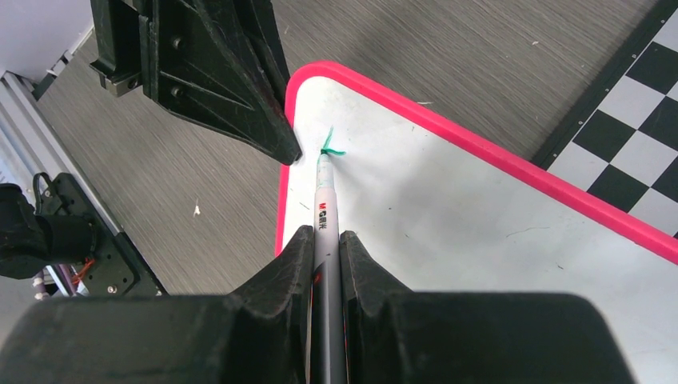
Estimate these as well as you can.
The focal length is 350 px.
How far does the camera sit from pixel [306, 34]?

I'd estimate 0.408 m.

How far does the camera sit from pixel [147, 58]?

I'd estimate 0.164 m.

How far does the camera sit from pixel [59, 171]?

I'd estimate 0.492 m.

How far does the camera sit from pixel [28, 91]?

I'd estimate 0.538 m.

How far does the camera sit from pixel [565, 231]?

I'd estimate 0.129 m.

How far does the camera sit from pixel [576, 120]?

I'd estimate 0.308 m.

